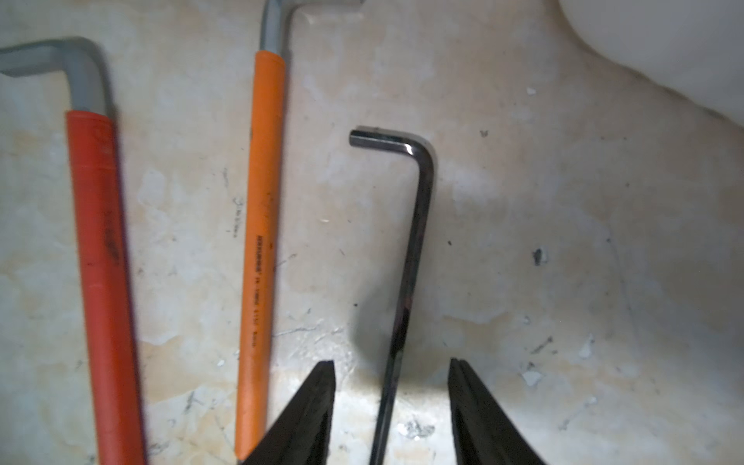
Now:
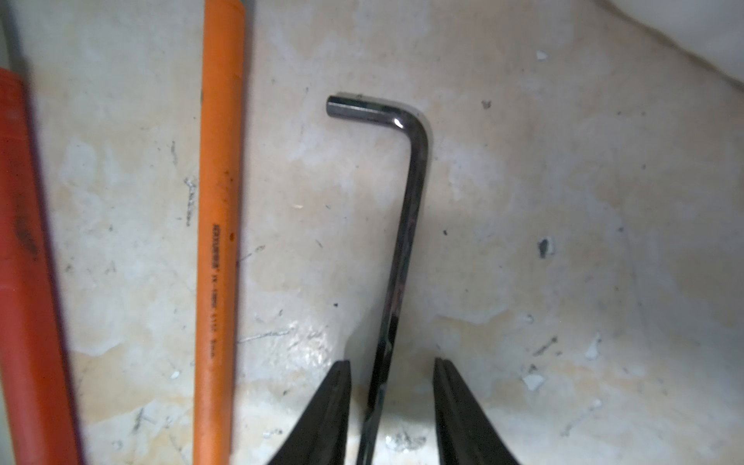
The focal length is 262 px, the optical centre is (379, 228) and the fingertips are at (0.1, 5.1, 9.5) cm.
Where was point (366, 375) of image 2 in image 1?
[381, 366]
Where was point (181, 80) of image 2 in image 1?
[233, 119]
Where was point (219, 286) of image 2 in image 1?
[261, 286]
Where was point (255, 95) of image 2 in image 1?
[291, 129]
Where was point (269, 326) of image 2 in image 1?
[299, 322]
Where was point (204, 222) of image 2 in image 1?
[250, 234]
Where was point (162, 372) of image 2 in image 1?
[210, 360]
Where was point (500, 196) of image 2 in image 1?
[497, 211]
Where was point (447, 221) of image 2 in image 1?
[451, 233]
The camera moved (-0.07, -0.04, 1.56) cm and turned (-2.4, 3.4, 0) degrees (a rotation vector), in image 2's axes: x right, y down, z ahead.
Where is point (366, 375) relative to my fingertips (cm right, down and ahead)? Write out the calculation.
Match in image 1: (381, 366)
Lens distortion: small
With the camera's turn undone = (381, 366) rotated by (2.4, -3.4, 0) degrees = (366, 352)
Disparity in y = 352 - 375 = -23 px
Pixels from centre = 352 - 228 = 124 px
Depth = (focal length * move down - pixels from centre * move ahead) / disparity = (262 * (-0.04) - 124 * 1.56) / (-23) = (-10.48 - 193.44) / (-23) = -203.92 / (-23) = 8.9 cm
Right of the camera ≈ -0.4 cm
Down from the camera ≈ 4.7 cm
Offset = (right, down, depth) - fingertips = (-0.4, 4.7, 8.9) - (0.1, 5.1, 9.5) = (-0.5, -0.4, -0.6) cm
Between the fingers? yes
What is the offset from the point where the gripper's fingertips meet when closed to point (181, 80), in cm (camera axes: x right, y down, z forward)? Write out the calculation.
Match in image 1: (233, 119)
Lens distortion: small
With the camera's turn undone = (233, 119) rotated by (2.4, -3.4, 0) degrees = (209, 102)
Disparity in x = 209 - 181 = 28 px
Pixels from centre = 209 - 379 = -170 px
Depth = (focal length * move right - pixels from centre * move ahead) / disparity = (262 * (-0.07) - (-170) * 1.56) / 28 = (-18.34 - (-265.2)) / 28 = 246.86 / 28 = 8.8 cm
Right of the camera ≈ -6.7 cm
Down from the camera ≈ -4.7 cm
Offset = (right, down, depth) - fingertips = (-6.7, -4.7, 8.8) - (0.1, 5.1, 9.5) = (-6.8, -9.8, -0.7) cm
Between the fingers? no
